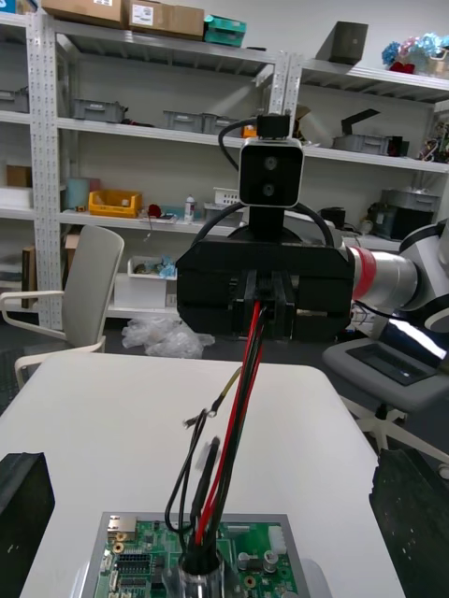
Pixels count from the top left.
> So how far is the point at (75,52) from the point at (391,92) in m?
2.18 m
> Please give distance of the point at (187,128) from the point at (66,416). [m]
2.13 m
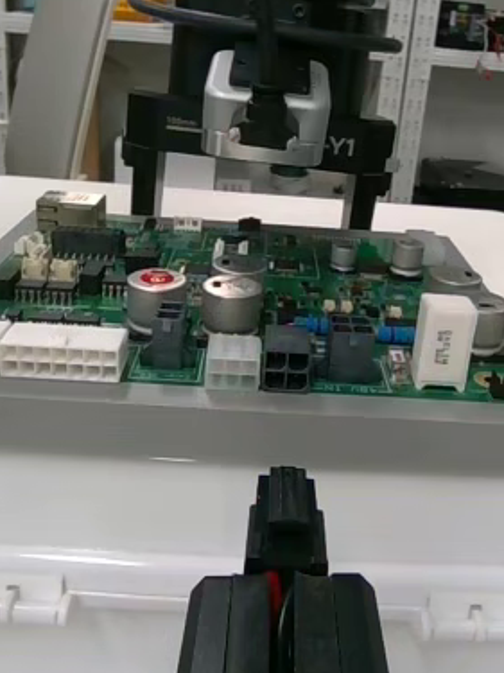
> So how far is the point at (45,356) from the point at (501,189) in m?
2.63 m
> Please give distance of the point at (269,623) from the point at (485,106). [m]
2.96 m
